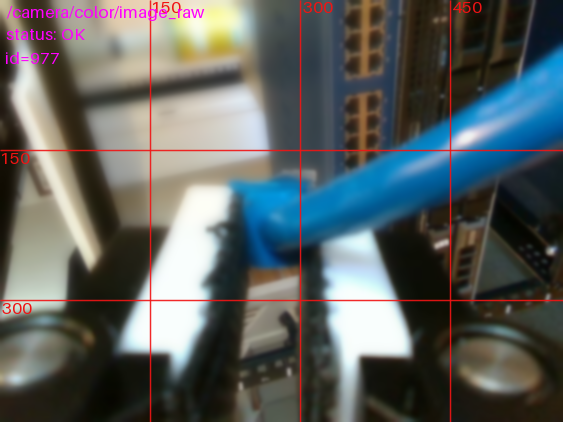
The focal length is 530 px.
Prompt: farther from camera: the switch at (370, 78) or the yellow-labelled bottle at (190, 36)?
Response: That would be the yellow-labelled bottle.

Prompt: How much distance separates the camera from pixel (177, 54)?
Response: That's 85.7 cm.

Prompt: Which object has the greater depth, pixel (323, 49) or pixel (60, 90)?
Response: Pixel (323, 49) is further.

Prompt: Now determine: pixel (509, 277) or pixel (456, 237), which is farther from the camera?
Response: Pixel (509, 277) lies farther out.

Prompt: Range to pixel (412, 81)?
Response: That's 36.7 cm.

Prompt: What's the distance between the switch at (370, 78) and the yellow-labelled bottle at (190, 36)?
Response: About 55.2 cm apart.

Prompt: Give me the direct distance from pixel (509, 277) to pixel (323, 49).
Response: Close to 40.7 cm.

